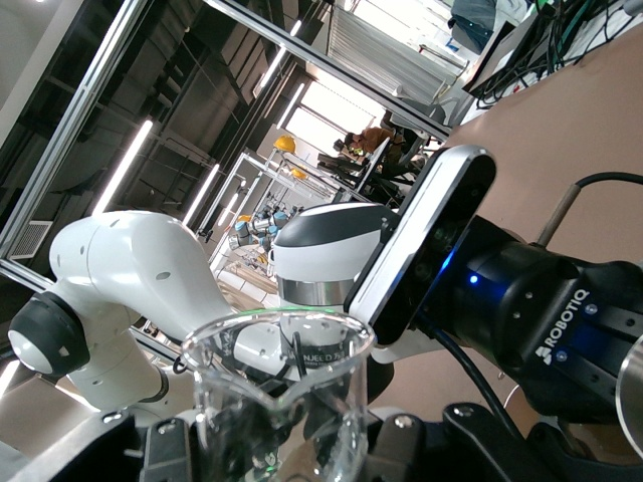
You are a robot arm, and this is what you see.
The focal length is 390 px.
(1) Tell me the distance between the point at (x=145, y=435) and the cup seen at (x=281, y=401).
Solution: ~4.3 centimetres
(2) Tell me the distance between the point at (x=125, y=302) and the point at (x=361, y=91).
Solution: ~113.0 centimetres
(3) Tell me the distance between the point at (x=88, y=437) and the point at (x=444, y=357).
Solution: ~57.6 centimetres
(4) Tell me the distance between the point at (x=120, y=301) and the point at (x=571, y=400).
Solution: ~43.6 centimetres
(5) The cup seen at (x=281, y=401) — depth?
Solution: ~9.9 centimetres
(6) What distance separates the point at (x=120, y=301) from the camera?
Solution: ~44.2 centimetres
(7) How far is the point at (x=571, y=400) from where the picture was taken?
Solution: ~17.6 centimetres
